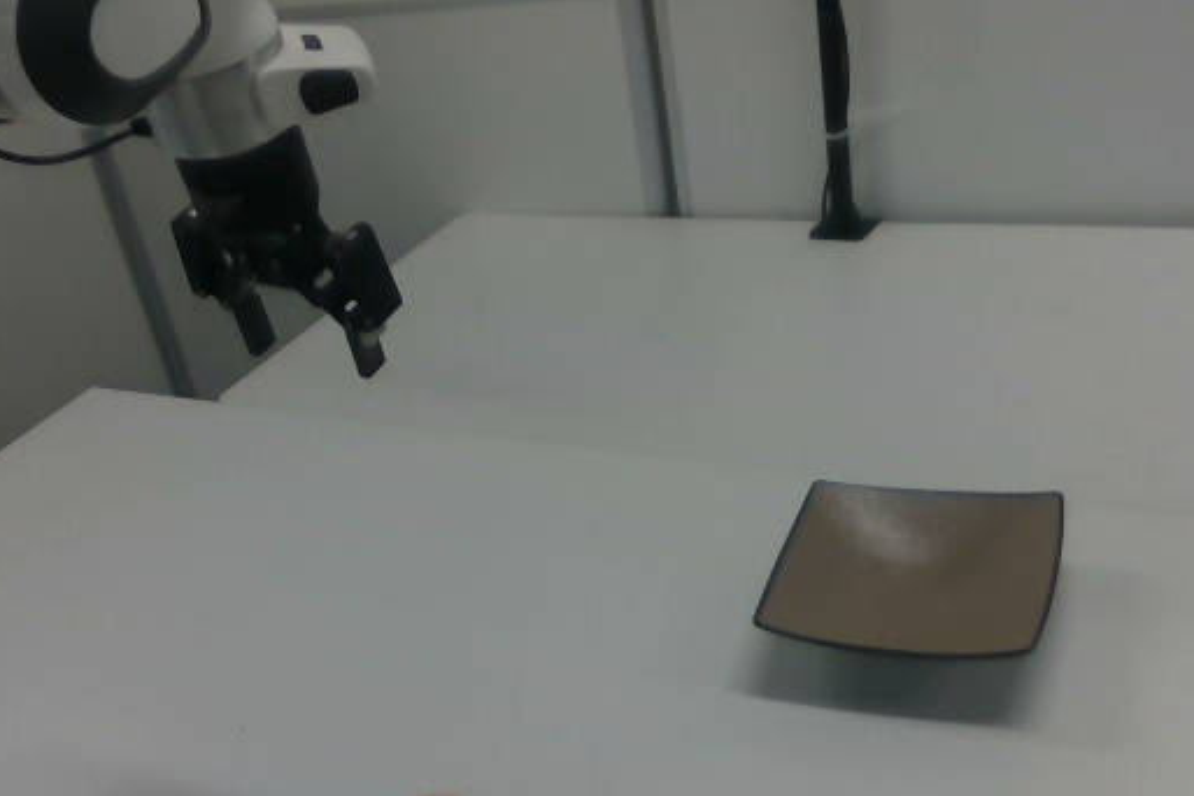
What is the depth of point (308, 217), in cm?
83.8
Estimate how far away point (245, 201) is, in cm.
81.2
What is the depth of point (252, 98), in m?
0.773
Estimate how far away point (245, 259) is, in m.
0.866
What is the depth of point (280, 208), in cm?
82.2
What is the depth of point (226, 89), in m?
0.763
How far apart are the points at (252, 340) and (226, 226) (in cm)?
12.4
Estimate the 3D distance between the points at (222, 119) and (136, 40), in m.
0.096
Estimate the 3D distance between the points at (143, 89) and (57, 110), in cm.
4.3
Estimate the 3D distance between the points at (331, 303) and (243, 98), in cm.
14.0
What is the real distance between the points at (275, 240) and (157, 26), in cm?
18.3
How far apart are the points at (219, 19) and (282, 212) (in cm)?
11.8
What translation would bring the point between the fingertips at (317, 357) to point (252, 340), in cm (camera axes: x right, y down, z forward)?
-4.4, -1.2, 0.7
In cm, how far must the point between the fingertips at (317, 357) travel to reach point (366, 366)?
5.1
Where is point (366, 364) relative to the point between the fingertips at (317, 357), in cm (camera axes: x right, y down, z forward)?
3.7, 0.8, -3.4
